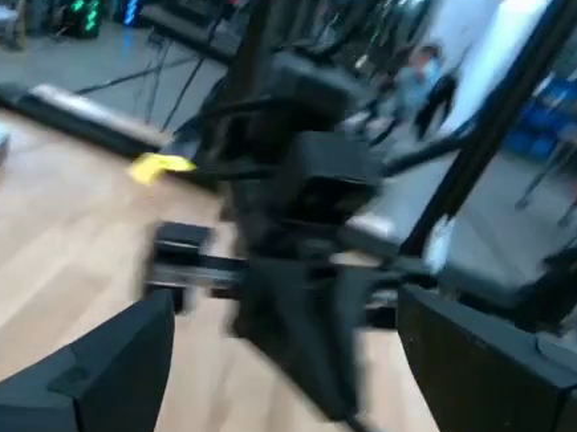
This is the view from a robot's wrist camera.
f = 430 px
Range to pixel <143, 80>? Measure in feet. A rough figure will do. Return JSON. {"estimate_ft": 14}
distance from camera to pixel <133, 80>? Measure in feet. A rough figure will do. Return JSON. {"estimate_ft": 13}
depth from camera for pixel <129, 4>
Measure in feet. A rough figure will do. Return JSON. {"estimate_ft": 18}
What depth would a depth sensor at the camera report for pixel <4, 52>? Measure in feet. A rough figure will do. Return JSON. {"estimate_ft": 11}
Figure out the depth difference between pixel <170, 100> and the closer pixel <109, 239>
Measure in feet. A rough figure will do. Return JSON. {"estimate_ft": 10}
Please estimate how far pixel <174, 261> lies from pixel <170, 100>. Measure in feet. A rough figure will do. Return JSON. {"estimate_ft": 12}
